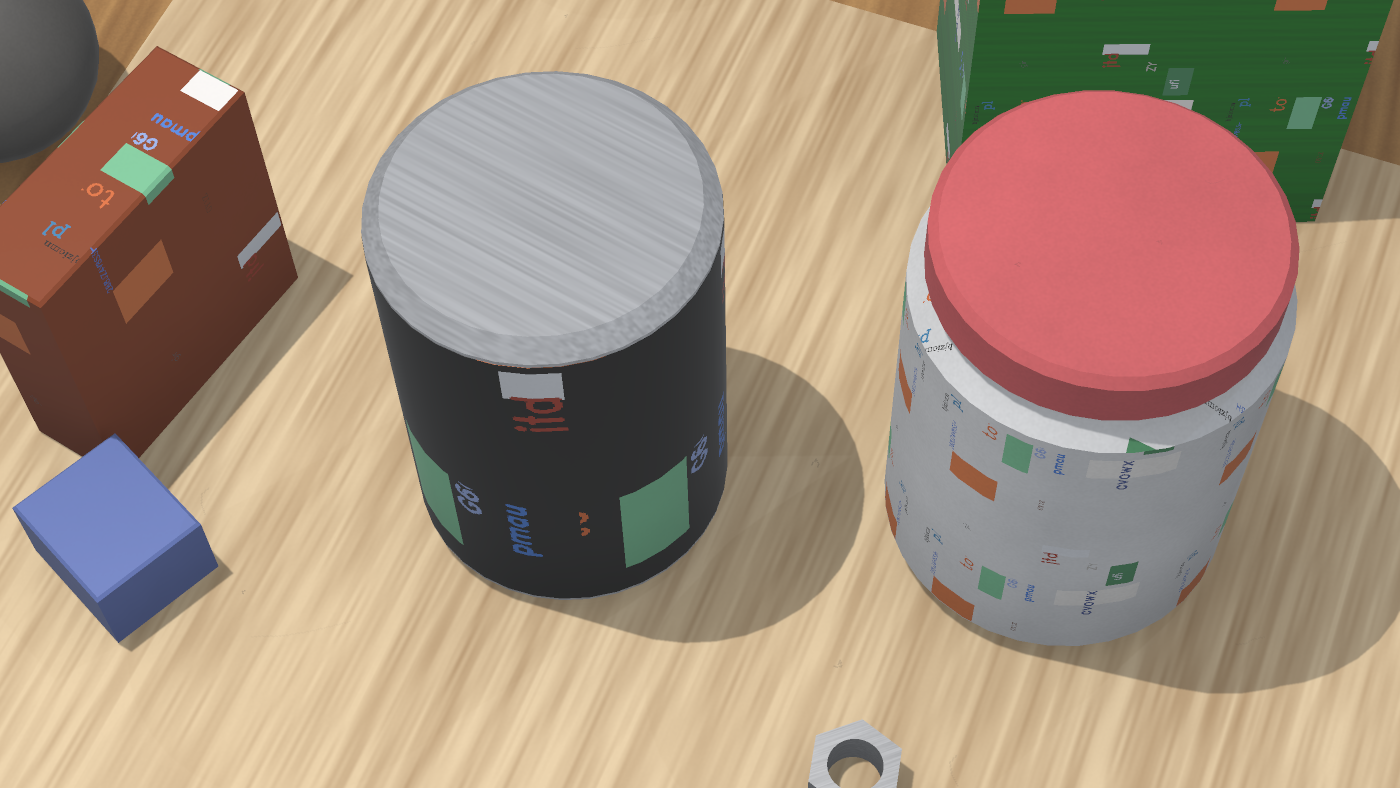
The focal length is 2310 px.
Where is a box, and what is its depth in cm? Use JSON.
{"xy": [139, 257], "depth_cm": 52.3}
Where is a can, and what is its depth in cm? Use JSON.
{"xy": [556, 328], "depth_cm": 45.2}
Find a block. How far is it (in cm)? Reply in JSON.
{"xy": [116, 537], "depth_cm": 52.9}
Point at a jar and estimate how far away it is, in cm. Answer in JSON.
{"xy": [1085, 363], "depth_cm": 44.1}
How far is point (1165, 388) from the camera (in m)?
0.44
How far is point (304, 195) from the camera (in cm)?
60.7
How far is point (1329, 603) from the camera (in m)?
0.54
